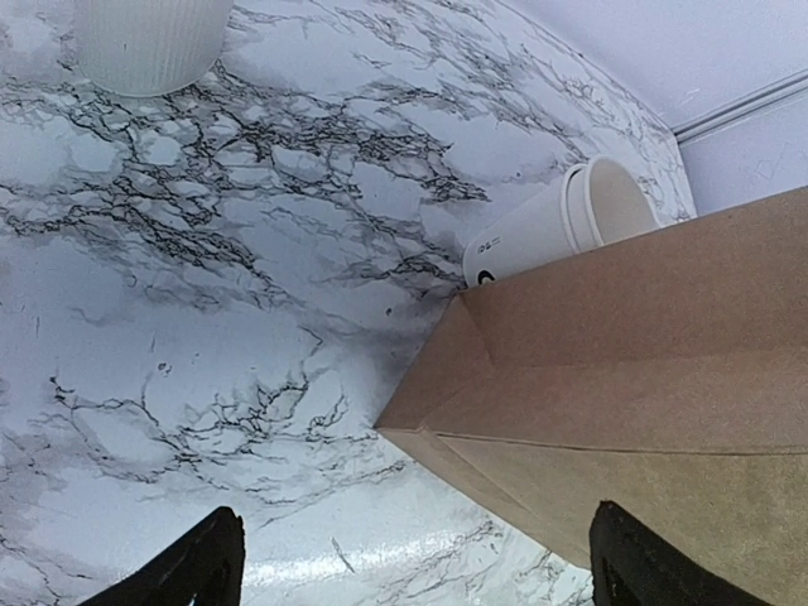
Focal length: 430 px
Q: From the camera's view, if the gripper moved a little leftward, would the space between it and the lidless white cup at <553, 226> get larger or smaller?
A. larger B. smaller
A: A
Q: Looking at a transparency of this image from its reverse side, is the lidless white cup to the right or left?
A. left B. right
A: A
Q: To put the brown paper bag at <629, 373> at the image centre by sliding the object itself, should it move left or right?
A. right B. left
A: B
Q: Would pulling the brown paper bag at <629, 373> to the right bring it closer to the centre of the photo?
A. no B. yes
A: A
